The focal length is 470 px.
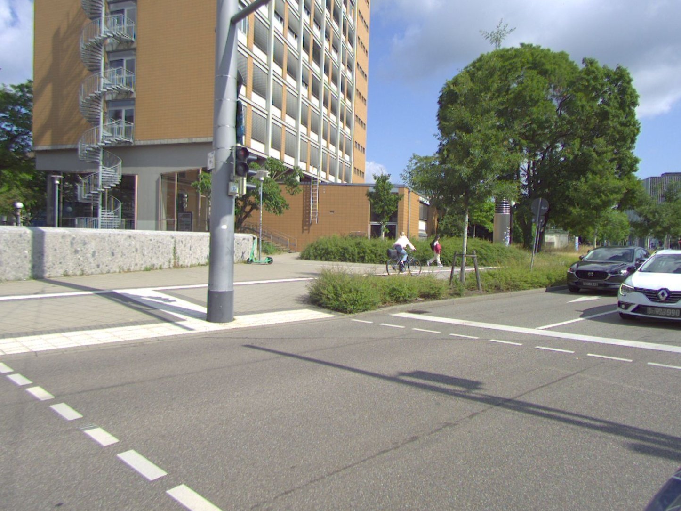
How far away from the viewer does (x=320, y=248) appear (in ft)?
89.3

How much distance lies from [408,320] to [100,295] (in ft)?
22.3

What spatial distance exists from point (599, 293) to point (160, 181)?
28802 mm

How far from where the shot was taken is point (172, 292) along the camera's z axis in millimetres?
11246

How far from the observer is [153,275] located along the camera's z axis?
14.4 metres

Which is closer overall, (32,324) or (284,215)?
(32,324)

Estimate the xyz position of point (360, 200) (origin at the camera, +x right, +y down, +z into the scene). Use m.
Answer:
(1.45, -3.84, 34.00)

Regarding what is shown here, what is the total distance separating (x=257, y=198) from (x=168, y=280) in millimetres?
17804

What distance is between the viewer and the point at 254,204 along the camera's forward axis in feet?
103

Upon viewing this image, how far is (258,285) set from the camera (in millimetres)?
13326

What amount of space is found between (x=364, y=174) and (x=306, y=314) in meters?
64.2

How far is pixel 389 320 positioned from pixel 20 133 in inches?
2577

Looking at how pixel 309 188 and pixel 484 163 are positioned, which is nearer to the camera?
pixel 484 163

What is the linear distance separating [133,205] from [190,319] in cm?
2884

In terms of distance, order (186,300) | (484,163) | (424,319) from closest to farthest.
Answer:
(424,319) < (186,300) < (484,163)

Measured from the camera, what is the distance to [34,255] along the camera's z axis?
12.4 meters

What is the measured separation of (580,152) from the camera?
42.7 m

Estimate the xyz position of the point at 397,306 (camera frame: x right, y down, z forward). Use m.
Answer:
(1.29, 1.11, 10.76)

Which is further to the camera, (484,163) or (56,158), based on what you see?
(56,158)

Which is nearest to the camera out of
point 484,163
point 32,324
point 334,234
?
point 32,324

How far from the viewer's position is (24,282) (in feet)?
38.2

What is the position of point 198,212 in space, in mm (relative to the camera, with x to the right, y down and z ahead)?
(-11495, -3355, 37115)

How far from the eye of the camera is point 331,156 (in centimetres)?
5641
